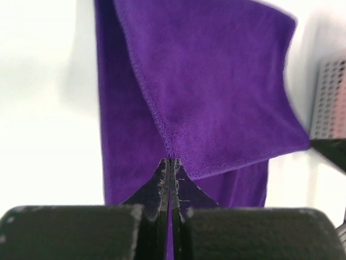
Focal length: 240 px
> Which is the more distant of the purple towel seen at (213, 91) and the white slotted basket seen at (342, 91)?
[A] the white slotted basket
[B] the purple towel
A
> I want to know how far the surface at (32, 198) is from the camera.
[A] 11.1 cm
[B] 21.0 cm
B
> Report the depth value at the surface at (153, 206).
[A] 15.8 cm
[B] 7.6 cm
B
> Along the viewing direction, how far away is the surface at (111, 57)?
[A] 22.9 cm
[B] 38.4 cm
A
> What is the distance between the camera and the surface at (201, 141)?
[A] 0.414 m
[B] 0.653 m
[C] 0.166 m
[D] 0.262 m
D
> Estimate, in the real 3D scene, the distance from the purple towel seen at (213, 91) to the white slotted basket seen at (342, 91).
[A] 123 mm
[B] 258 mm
B
